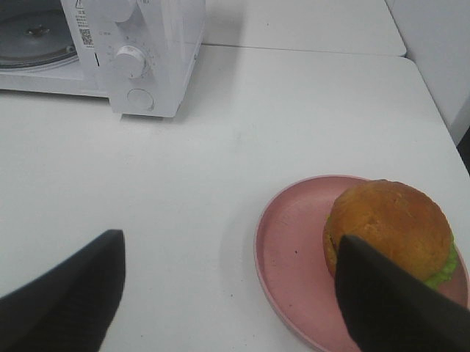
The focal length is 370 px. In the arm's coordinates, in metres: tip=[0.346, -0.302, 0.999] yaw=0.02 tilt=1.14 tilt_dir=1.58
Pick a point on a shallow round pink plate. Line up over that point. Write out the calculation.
Shallow round pink plate: at (294, 257)
Going straight down, the gripper lands: below the image
Offset right in the image ≈ 0.073 m
Offset up in the image ≈ 0.138 m
Image right, in the arm's axes = (cos(yaw), sin(yaw)) = (cos(0.02), sin(0.02)) = (1.000, 0.020)
Image up, in the arm's axes = (-sin(yaw), cos(yaw)) = (-0.020, 1.000)
Move = offset right × image right + offset up × image up = 0.073 × (1.000, 0.020) + 0.138 × (-0.020, 1.000) = (0.070, 0.139) m
Goal = tip + move = (0.346, -0.302) + (0.070, 0.139) = (0.416, -0.163) m
Length of the move = √(0.070² + 0.139²) = 0.156 m
Lined up before moving (within 0.02 m)? 0.156 ≥ 0.02, so no
